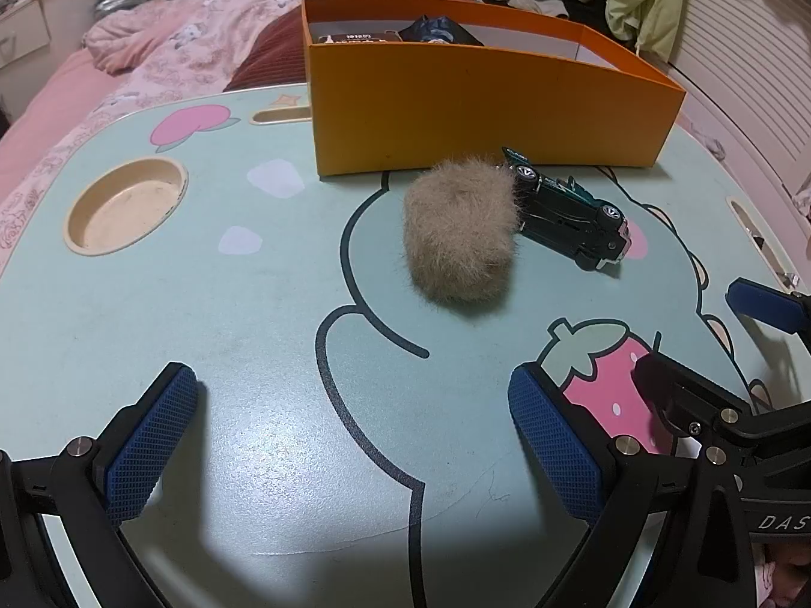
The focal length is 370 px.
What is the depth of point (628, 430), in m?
0.091
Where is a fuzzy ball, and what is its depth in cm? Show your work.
Position in the image: (460, 207)
Opposite edges: (403, 230), (515, 230)
Size in pixels = 515 - 403 = 112 px
Physical size: about 3.9 cm
Depth = focal length * physical size / size in pixels = 370 * 3.9 / 112 = 12.9 cm
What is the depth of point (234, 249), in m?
0.147
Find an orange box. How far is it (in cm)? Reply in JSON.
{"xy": [553, 91], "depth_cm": 14.2}
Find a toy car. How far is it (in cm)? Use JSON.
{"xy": [563, 216], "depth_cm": 13.5}
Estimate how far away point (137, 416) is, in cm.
7.4
